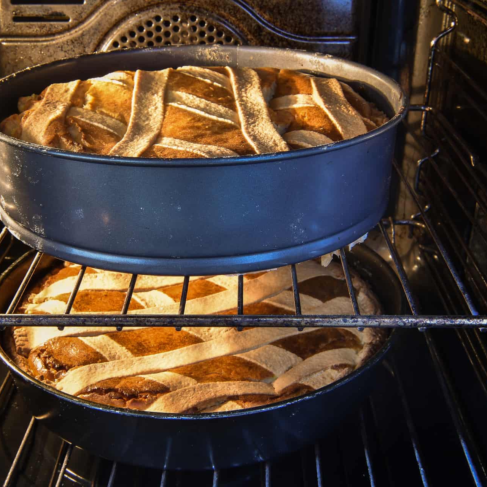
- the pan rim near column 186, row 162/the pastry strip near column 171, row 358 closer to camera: the pan rim
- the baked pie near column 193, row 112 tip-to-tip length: 0.25 m
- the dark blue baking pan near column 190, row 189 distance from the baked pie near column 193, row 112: 0.11 m
